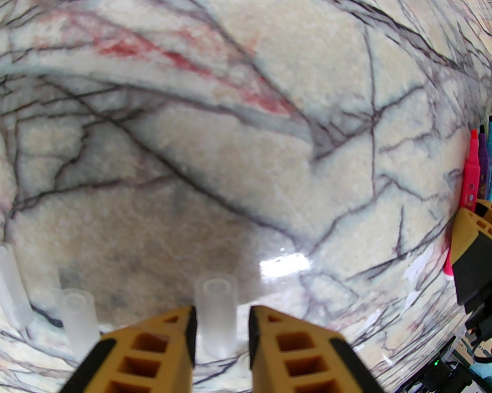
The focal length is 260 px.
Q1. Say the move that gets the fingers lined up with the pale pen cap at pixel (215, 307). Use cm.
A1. 0.2 to the right, then 0.3 down

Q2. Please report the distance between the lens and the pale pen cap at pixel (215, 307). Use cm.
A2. 9.5

